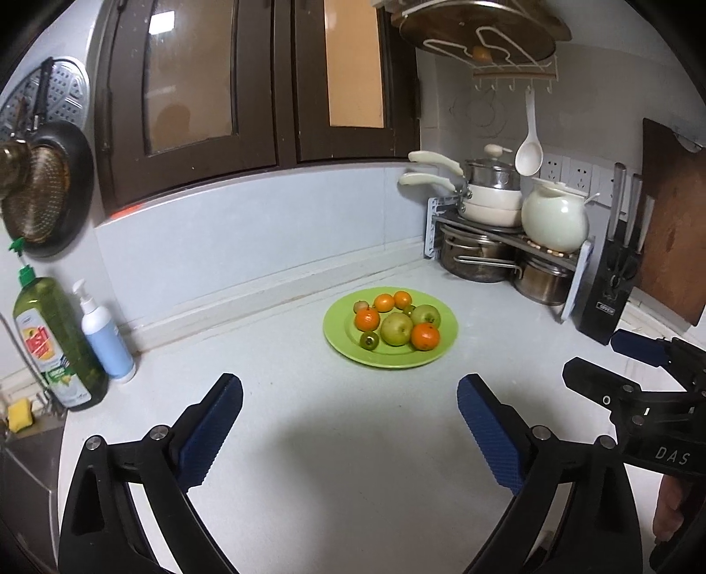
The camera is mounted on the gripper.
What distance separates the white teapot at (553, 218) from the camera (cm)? approximately 37.7 cm
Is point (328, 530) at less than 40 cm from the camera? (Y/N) Y
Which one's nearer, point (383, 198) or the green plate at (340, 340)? the green plate at (340, 340)
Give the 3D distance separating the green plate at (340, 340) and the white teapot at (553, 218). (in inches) approximately 17.4 in
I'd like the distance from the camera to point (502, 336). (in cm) approximately 41.5 cm
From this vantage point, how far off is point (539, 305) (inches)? approximately 19.2 in
